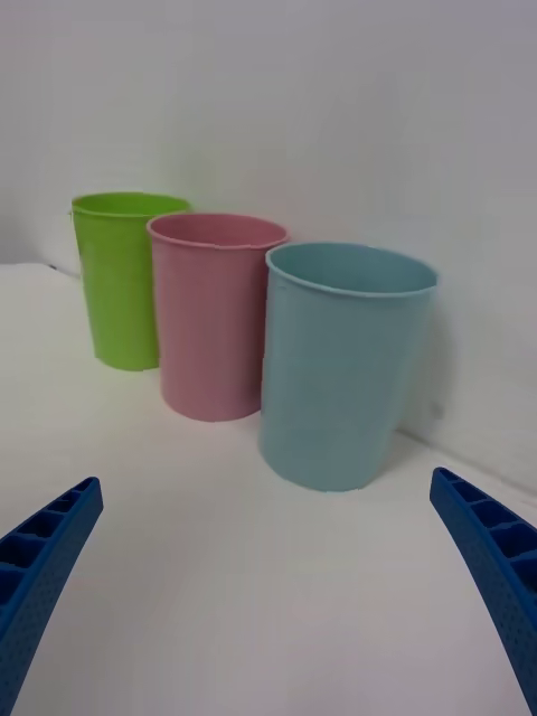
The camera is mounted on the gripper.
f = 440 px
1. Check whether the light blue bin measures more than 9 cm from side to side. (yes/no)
yes
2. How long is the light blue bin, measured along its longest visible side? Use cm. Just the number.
26.4
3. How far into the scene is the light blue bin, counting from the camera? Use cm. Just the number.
37.5
